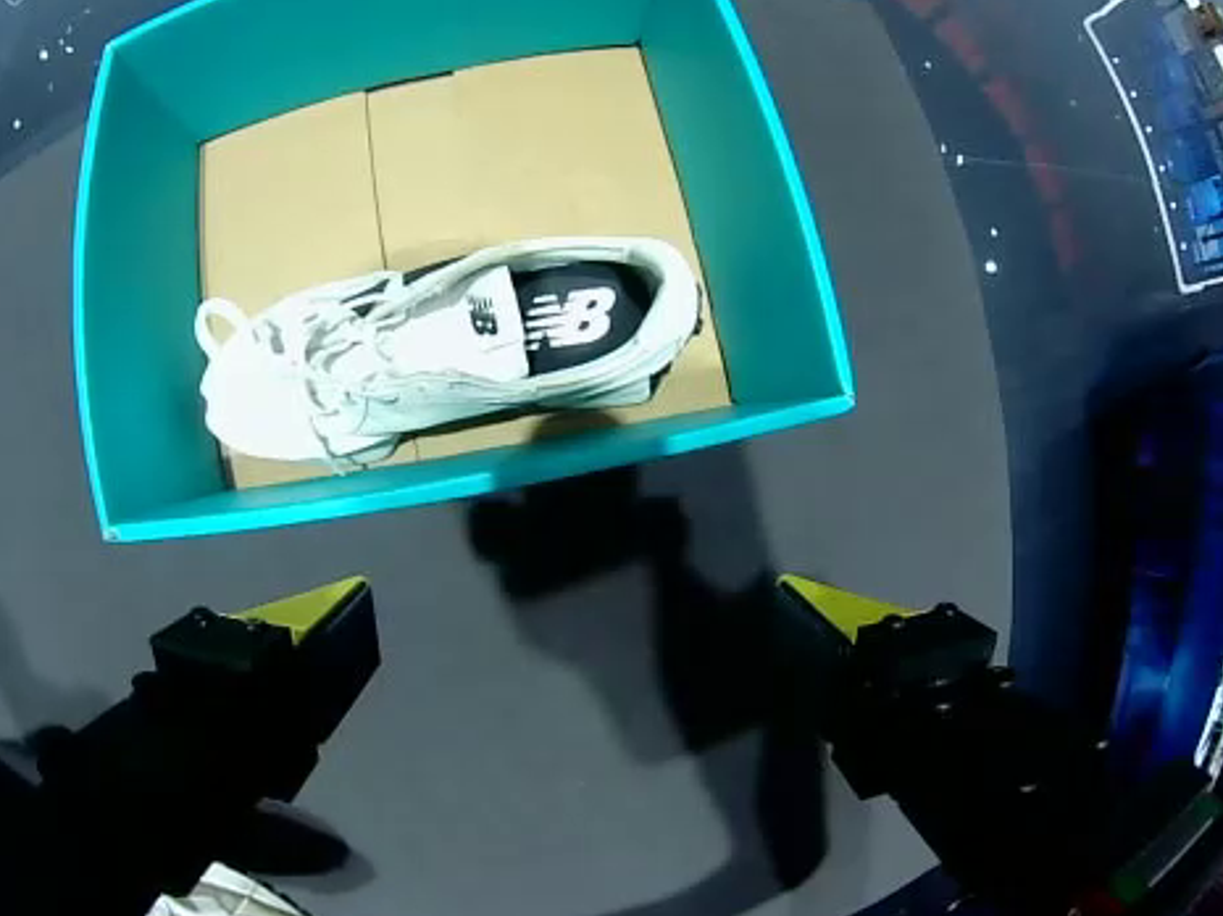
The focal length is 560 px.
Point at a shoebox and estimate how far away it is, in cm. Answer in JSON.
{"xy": [419, 98], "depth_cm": 35.7}
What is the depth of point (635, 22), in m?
0.344
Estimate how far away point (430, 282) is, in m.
0.253
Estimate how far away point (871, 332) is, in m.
0.388
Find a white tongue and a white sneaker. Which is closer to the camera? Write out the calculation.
White tongue: at (472, 332), depth ≈ 25.3 cm
White sneaker: at (548, 322), depth ≈ 30.5 cm
Depths: 25.3 < 30.5
Closer to the camera: white tongue
